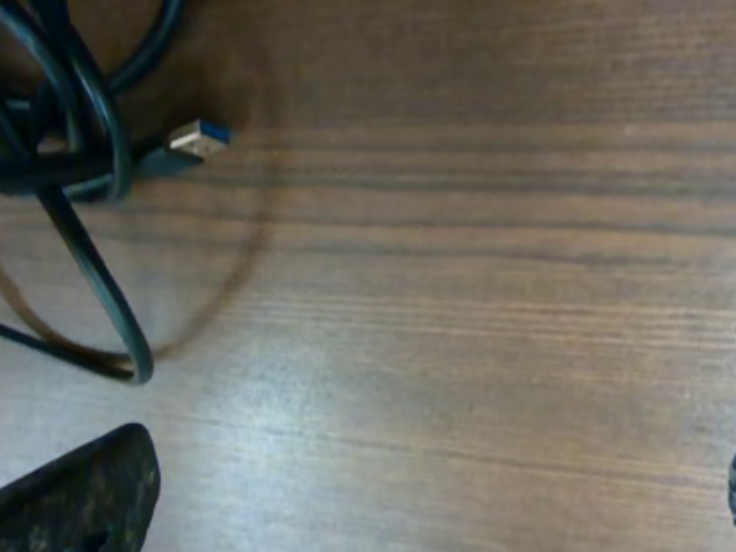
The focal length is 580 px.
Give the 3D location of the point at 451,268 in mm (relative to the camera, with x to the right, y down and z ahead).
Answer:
(25, -2, 168)

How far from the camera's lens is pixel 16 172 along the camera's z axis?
6.62 inches

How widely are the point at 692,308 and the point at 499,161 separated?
64mm

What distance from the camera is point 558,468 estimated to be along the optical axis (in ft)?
0.578

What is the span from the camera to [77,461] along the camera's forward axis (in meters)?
0.084

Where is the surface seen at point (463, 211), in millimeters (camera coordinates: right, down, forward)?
(27, -18, 161)

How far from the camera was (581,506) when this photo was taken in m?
0.178

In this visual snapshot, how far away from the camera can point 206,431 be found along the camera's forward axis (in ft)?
0.764

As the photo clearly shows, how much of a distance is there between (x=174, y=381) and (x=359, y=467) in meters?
0.078

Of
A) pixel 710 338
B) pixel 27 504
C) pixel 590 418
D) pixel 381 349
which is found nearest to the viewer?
pixel 27 504

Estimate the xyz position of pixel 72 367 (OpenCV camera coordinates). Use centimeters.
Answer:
(-11.6, 3.6, 24.7)

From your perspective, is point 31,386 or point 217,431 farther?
point 31,386

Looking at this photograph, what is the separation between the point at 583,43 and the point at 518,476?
0.131 metres

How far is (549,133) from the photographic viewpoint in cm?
14.4

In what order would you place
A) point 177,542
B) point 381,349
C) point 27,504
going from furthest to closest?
point 177,542, point 381,349, point 27,504

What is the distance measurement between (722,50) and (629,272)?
58 mm

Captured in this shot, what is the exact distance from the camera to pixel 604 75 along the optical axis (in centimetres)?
13.4

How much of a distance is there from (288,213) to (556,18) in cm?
9.6

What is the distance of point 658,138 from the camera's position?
0.133m

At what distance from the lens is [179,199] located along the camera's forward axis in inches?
7.86

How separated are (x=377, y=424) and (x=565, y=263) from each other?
8.6 cm

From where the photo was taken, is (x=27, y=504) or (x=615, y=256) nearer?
(x=27, y=504)

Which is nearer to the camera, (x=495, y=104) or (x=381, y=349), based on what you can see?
(x=495, y=104)
